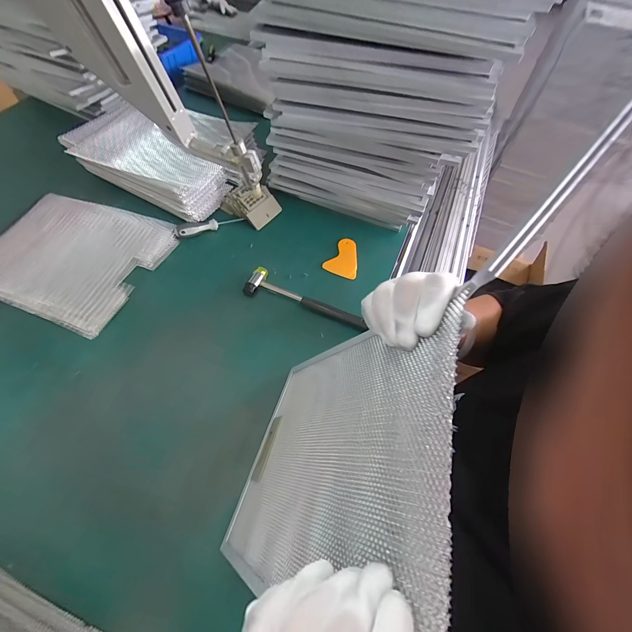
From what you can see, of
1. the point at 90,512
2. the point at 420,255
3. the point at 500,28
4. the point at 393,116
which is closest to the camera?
the point at 500,28

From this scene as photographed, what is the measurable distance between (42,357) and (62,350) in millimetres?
33

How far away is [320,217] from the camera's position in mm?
704

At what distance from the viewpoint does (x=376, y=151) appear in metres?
0.557

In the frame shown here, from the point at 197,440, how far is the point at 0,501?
9.48 inches

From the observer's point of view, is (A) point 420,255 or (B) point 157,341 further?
(A) point 420,255

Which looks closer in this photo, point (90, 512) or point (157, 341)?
point (90, 512)

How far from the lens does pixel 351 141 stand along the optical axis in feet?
1.789

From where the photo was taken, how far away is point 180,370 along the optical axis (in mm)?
523

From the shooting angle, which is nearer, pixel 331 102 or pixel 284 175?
pixel 331 102

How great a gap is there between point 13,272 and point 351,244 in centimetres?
65.0

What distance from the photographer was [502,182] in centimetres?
132.9

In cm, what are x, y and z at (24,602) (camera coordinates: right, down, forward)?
(-32.6, 32.0, 33.9)

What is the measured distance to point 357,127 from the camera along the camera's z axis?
1.671 ft

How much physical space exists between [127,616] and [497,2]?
83.5 cm

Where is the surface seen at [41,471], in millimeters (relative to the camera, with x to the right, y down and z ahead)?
(-380, 214, 419)

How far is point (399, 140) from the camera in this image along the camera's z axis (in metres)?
0.511

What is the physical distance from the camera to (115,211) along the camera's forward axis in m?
0.648

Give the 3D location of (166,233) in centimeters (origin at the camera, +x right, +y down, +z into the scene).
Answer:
(-31.2, -17.2, 63.5)

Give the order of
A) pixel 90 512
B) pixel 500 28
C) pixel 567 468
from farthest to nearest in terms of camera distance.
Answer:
pixel 90 512 → pixel 500 28 → pixel 567 468

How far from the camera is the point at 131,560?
395 mm

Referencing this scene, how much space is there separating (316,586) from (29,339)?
63.6cm

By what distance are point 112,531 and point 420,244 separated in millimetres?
985
